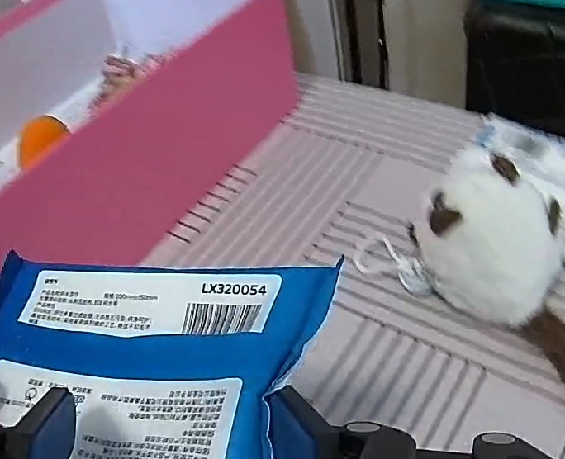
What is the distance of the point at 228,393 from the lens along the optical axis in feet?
0.488

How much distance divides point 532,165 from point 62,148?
0.287 metres

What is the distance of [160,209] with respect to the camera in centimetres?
38.2

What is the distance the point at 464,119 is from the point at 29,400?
384 mm

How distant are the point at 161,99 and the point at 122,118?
3.2 cm

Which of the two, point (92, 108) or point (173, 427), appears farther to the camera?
point (92, 108)

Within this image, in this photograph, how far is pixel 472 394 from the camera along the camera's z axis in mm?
293

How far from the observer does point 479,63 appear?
0.925 metres

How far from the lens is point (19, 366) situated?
0.592 ft

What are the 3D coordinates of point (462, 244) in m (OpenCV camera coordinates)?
(0.091, 0.007, 0.303)

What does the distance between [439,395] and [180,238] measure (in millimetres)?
193

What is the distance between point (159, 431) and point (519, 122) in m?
0.939

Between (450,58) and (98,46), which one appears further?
(450,58)

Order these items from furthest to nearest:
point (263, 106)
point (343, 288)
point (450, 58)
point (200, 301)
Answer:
point (450, 58)
point (263, 106)
point (343, 288)
point (200, 301)

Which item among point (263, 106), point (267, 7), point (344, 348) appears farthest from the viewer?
point (263, 106)

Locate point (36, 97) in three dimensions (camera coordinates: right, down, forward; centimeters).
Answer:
(-21.1, -11.8, 50.0)

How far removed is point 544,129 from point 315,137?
63.6 cm

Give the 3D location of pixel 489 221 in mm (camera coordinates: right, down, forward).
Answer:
(104, -5, 296)

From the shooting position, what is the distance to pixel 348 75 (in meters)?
1.508

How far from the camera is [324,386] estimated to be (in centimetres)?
30.5

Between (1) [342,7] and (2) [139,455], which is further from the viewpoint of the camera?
(1) [342,7]

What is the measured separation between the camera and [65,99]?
0.529 meters

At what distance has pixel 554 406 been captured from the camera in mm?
281
